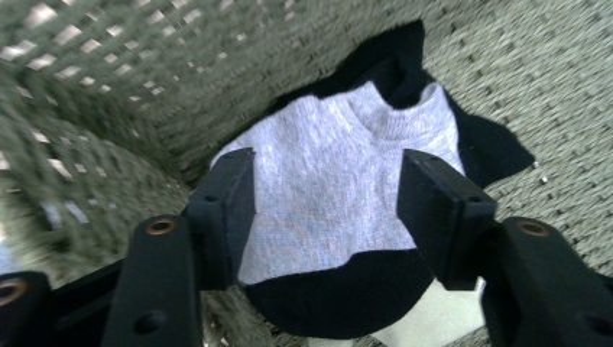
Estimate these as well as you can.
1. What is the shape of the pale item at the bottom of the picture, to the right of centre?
The visible part of the pale item is flat and angular, with straight edges.
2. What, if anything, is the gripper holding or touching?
The gripper's open fingers are positioned around a piece of grey and black fabric, although a firm grasp is not evident.
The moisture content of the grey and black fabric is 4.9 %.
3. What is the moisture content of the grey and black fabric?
4.9 %
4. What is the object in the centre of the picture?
A grey and black fabric item
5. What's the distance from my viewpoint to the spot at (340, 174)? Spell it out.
Six inches
